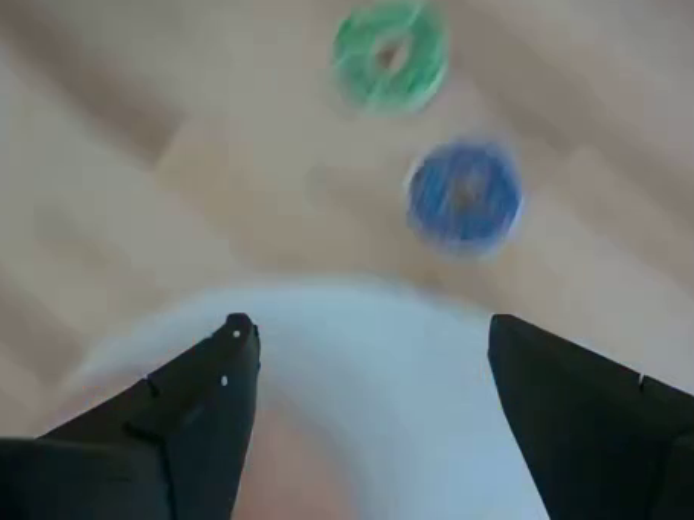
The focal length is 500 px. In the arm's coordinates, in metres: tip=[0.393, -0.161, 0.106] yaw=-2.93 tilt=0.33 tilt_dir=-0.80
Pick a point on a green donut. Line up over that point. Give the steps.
Green donut: at (389, 41)
Where the gripper would land: (397, 269)
Error right in the image ≈ -0.004 m
Error up in the image ≈ 0.095 m
Image right, in the arm's axes = (cos(yaw), sin(yaw)) = (cos(-2.93), sin(-2.93)) = (-0.978, -0.210)
Image up, in the arm's axes = (-sin(yaw), cos(yaw)) = (0.210, -0.978)
Move = error right × image right + error up × image up = -0.004 × (-0.978, -0.210) + 0.095 × (0.210, -0.978) = (0.024, -0.092) m
Target = tip + move = (0.393, -0.161) + (0.024, -0.092) = (0.417, -0.253) m
Distance to move = √(0.024² + (-0.092)²) = 0.095 m
Lined up before the move (within 0.02 m)? 0.095 ≥ 0.02, so no
